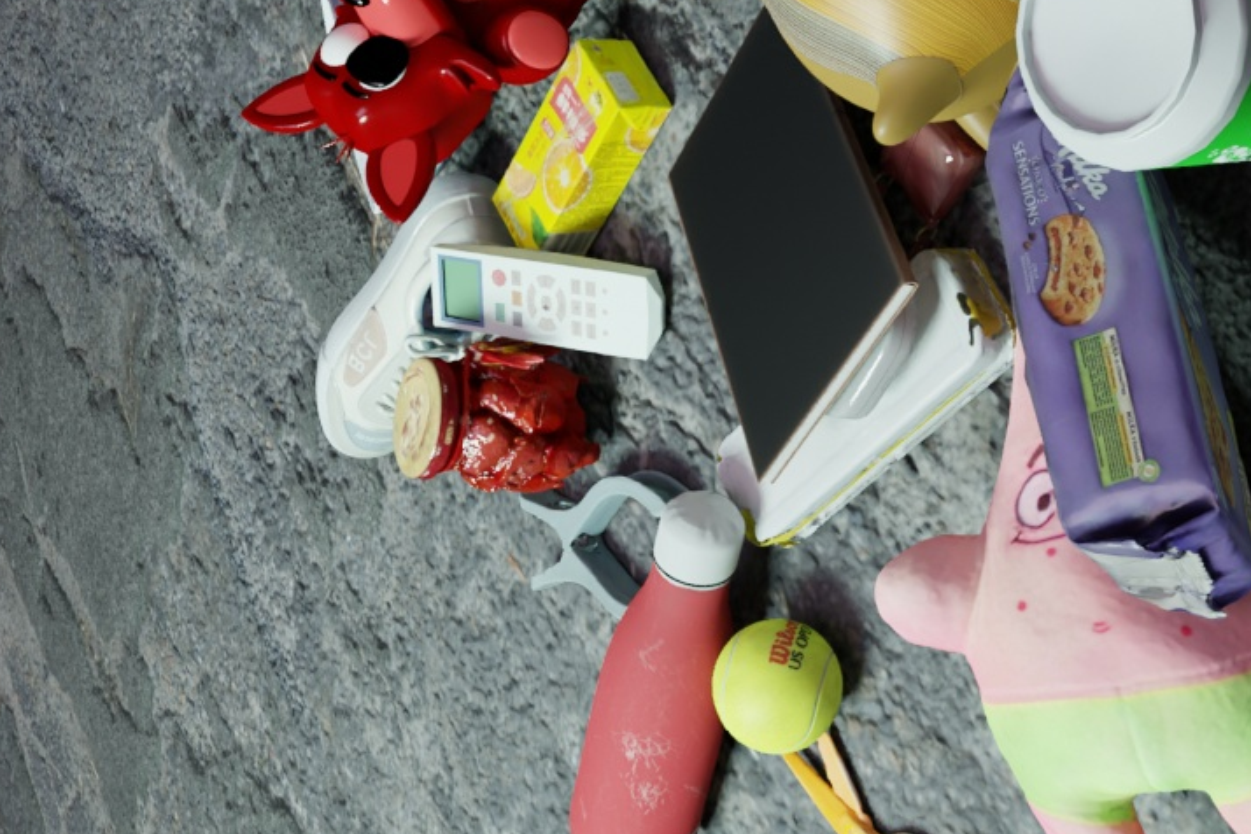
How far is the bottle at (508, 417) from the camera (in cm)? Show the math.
Opposite edges: (393, 445), (599, 445)
Physical span ≈ 12.0 cm
Span in pixels = 599 - 393 = 206 px
Focal length ≈ 1610 px
Distance from the camera = focal length · physical span / span in pixels = 1610 · 12.0 / 206 = 93.8 cm
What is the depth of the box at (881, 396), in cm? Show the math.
Opposite edges: (735, 500), (994, 284)
Physical span ≈ 16.3 cm
Span in pixels = √((994 - 735)² + (500 - 284)²) = 337 px
Distance from the camera = focal length · physical span / span in pixels = 1610 · 16.3 / 337 = 77.9 cm
